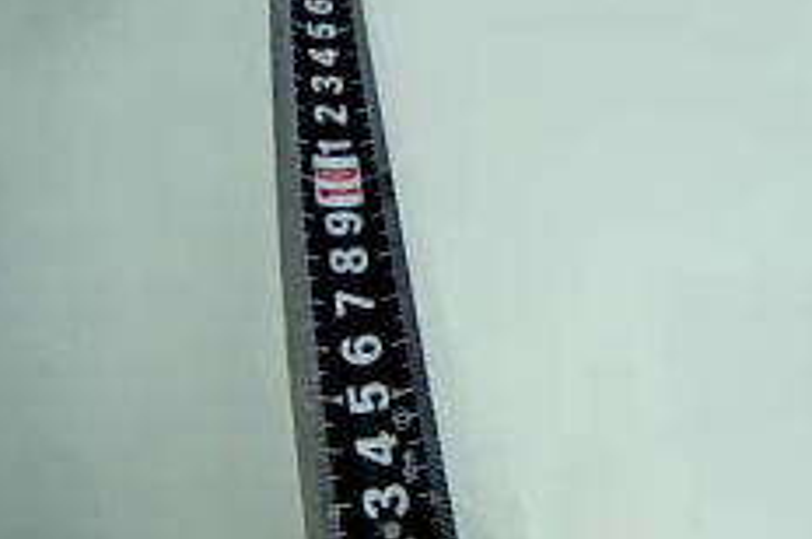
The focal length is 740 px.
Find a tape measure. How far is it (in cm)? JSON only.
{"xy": [369, 453], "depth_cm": 13.5}
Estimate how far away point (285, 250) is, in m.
0.165
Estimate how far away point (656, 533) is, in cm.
13.3
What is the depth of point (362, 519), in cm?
12.8
